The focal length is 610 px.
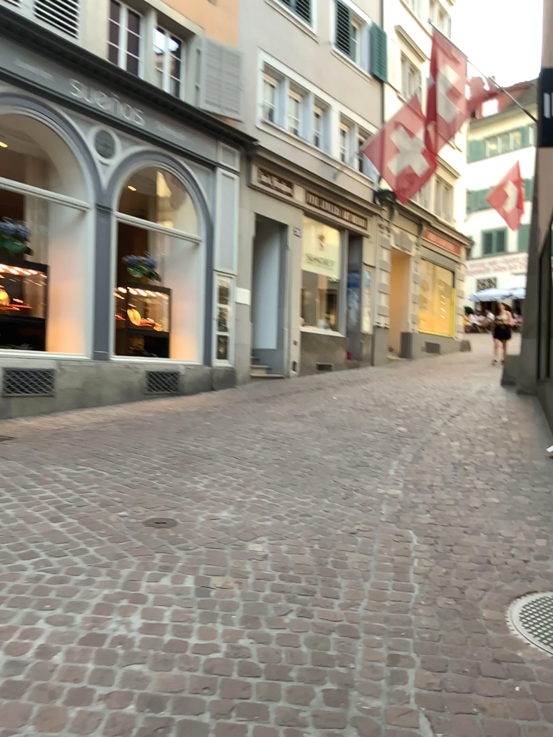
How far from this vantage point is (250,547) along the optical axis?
3164 millimetres

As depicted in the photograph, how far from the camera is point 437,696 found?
203 cm

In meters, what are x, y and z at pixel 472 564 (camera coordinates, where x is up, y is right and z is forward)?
(-1.02, 0.99, 3.08)

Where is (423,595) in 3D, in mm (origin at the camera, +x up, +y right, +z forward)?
(-1052, 661, 2736)

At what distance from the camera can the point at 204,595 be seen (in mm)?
2594

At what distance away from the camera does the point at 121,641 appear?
2.20 metres

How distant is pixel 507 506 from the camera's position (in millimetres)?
3943

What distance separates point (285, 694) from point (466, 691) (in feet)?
2.01

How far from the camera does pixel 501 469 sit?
483cm

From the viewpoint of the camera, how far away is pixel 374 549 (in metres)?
3.25

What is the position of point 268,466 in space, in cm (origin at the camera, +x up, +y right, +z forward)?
(-84, -6, 483)

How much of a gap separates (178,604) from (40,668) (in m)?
0.61

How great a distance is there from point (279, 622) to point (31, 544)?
51.8 inches

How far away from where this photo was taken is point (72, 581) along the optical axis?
2.62 metres

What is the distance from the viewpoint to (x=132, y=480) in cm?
416

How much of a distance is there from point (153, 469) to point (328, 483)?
4.22 feet
